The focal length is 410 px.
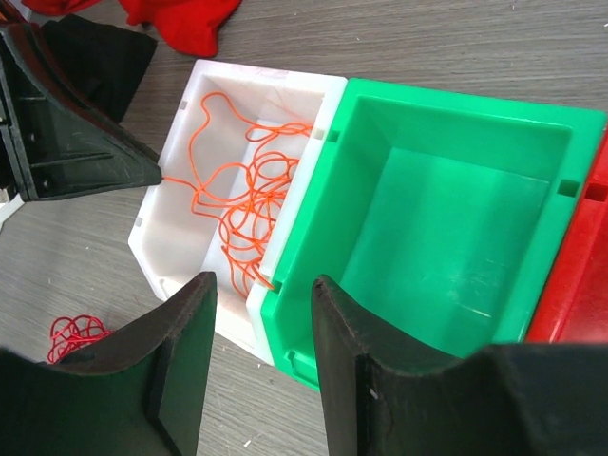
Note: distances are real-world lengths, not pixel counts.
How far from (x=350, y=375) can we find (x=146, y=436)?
0.123 feet

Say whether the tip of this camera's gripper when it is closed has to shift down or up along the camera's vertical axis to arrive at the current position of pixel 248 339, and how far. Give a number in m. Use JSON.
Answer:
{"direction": "down", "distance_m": 0.051}

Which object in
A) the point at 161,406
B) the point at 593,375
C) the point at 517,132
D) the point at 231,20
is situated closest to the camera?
the point at 593,375

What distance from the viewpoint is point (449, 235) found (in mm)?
269

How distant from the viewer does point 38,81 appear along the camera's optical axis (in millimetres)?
217

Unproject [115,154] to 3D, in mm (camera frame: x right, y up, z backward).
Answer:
(-123, 48, -258)

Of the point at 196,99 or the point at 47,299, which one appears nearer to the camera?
the point at 196,99

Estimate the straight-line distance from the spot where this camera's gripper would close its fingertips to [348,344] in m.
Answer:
0.07

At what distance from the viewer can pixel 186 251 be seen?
1.058 ft

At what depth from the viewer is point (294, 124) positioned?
1.031 ft

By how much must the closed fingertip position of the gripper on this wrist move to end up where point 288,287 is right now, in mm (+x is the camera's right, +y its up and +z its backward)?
(7, -13, -79)

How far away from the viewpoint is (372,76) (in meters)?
0.32

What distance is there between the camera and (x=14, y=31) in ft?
0.68

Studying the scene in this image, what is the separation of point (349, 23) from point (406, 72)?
0.07 meters

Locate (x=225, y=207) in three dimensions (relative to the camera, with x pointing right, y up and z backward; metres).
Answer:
(-0.066, 0.017, -0.341)

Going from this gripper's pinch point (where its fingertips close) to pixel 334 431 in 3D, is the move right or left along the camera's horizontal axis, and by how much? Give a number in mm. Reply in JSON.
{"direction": "right", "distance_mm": 23}

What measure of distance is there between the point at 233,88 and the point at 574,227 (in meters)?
0.22

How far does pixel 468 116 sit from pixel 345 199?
8.0 centimetres

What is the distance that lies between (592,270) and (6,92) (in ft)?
1.10

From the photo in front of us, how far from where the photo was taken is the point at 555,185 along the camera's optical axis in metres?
0.18

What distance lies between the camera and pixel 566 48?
264mm

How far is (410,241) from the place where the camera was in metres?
0.28

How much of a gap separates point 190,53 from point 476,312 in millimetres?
336

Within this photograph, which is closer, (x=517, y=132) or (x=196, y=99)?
(x=517, y=132)

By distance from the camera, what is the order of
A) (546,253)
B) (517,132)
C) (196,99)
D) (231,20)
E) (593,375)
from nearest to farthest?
(593,375) → (546,253) → (517,132) → (196,99) → (231,20)

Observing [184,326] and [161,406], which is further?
[184,326]

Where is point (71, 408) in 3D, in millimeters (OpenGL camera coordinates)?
(-27, -21, -45)
